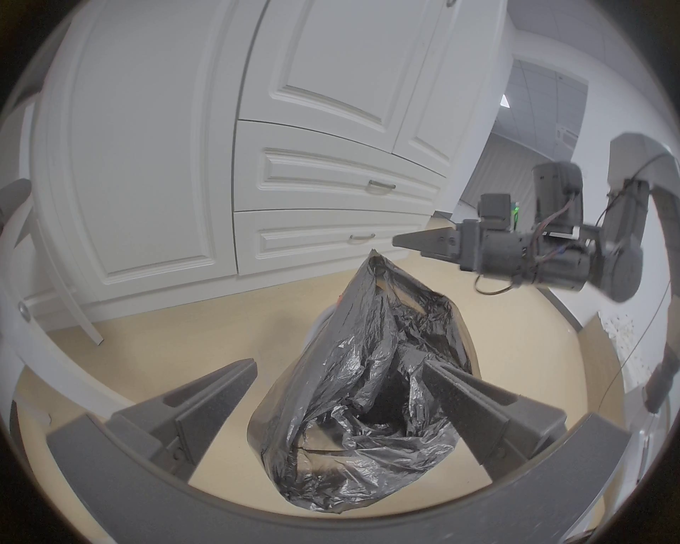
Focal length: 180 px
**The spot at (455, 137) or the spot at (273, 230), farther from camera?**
spot at (455, 137)

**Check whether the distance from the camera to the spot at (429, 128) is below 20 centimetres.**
no

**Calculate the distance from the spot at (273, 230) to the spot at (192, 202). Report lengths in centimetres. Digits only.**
19.8

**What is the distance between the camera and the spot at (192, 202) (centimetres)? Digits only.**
28.5

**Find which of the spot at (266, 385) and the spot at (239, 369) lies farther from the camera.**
spot at (266, 385)

